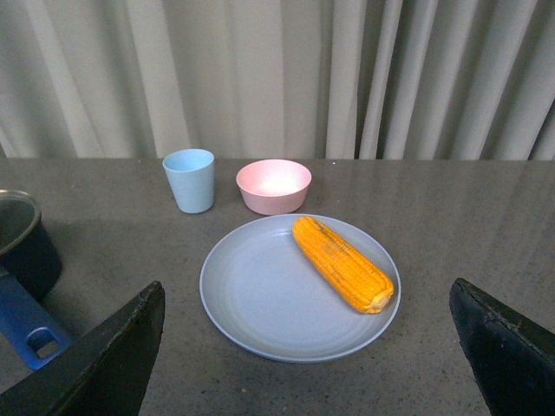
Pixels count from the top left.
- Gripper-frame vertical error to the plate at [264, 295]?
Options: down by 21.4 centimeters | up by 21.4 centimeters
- down by 21.4 centimeters
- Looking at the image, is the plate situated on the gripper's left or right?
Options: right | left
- left
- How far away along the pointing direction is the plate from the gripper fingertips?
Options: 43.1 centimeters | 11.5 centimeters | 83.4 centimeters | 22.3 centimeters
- 22.3 centimeters
